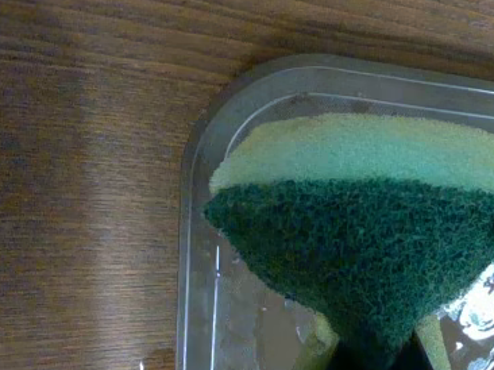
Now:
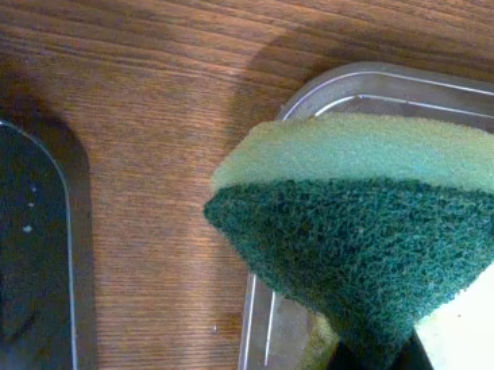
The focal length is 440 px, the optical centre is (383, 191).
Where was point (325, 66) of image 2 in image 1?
[257, 57]
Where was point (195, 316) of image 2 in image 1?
[114, 357]
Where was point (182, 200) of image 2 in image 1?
[87, 222]
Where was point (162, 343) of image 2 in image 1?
out of view
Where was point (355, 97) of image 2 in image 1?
[298, 95]
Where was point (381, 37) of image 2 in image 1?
[320, 20]
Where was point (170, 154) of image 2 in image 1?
[67, 168]
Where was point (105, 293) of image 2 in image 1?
out of view
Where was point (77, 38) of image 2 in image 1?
out of view
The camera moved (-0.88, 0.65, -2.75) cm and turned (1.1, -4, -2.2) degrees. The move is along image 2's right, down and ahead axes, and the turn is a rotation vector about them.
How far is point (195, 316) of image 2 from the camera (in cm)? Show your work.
Same point in image 1: (114, 357)
Lens distortion: small
Without the rotation = (114, 357) rotated by (-1.1, 4, 2.2) degrees = (147, 350)
Parallax in x = 147 - 195 = -48 px
Pixels from centre = 147 - 383 = -236 px
Depth = (focal length * move right - pixels from centre * move ahead) / parallax = (440 * (-0.88) - (-236) * (-2.75)) / (-48) = (-387.2 - 649) / (-48) = -1036.2 / (-48) = 21.6 cm
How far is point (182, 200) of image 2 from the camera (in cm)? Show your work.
Same point in image 1: (87, 222)
Lens distortion: small
Without the rotation = (87, 222) rotated by (-1.1, 4, 2.2) degrees = (128, 219)
Parallax in x = 128 - 182 = -54 px
Pixels from centre = 128 - 383 = -255 px
Depth = (focal length * move right - pixels from centre * move ahead) / parallax = (440 * (-0.88) - (-255) * (-2.75)) / (-54) = (-387.2 - 701.25) / (-54) = -1088.45 / (-54) = 20.2 cm
